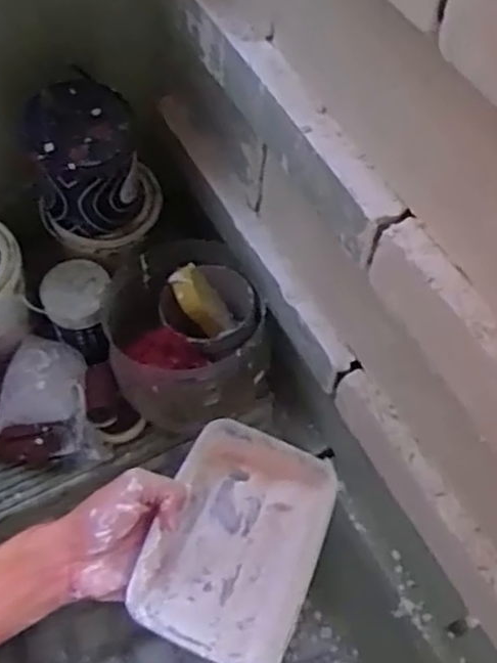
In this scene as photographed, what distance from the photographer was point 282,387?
1.150 metres

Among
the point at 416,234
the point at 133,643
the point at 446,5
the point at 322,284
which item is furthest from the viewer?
the point at 133,643

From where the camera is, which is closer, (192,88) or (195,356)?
(195,356)

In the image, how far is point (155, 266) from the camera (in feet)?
3.579

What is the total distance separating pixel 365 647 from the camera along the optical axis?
56.55 inches

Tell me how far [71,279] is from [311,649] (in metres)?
0.908

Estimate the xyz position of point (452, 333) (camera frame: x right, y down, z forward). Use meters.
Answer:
(0.193, 0.002, 0.673)

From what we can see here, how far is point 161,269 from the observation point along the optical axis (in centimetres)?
108.9

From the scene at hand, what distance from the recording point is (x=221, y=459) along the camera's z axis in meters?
0.580

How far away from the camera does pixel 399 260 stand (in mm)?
685

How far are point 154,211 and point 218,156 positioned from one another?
13.1cm

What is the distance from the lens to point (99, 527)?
485mm

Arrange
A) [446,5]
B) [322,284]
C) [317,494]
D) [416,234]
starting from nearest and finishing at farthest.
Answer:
[446,5] < [317,494] < [416,234] < [322,284]

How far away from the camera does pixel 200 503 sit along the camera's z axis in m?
0.561

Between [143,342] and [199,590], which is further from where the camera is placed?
[143,342]

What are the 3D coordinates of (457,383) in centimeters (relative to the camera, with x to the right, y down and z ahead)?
(20.0, 5.0, 68.0)

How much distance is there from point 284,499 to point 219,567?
75mm

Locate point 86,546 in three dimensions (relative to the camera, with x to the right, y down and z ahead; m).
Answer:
(-0.110, 0.146, 0.485)

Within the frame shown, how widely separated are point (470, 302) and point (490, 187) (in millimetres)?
154

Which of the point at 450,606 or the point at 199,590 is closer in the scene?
the point at 199,590

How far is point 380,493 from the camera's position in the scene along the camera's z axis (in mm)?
1107

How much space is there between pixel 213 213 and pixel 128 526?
65.6 centimetres

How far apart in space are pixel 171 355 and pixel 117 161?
27.7cm
